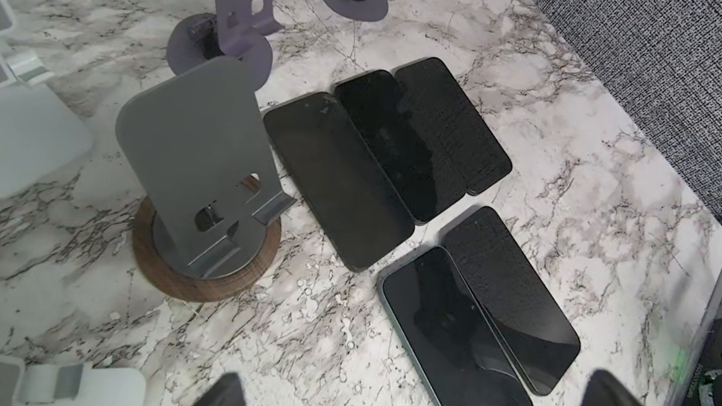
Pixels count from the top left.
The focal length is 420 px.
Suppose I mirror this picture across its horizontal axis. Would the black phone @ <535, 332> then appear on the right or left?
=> right
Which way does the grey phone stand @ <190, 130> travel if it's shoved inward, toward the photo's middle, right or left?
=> right
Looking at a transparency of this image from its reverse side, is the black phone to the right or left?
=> left
